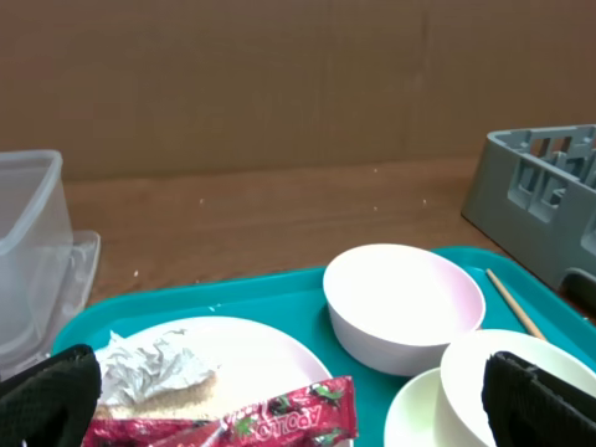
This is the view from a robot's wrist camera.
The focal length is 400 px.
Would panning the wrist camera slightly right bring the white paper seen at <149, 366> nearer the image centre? No.
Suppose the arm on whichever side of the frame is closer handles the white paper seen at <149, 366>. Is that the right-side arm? No.
